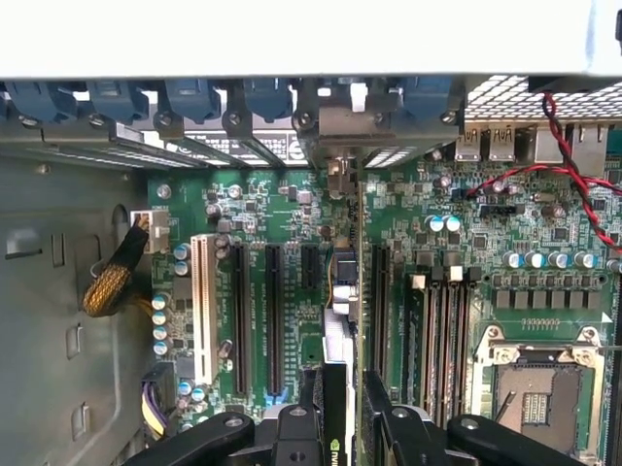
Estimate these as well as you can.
Which is the more faraway one, the surface at (392, 418) or the green motherboard near (283, 215)?
the green motherboard near (283, 215)
Point to a CPU socket, then give the depth in m.
(530, 389), 0.225 m
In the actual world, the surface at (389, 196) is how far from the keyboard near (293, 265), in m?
I can't answer that: there isn't a keyboard in the photo.
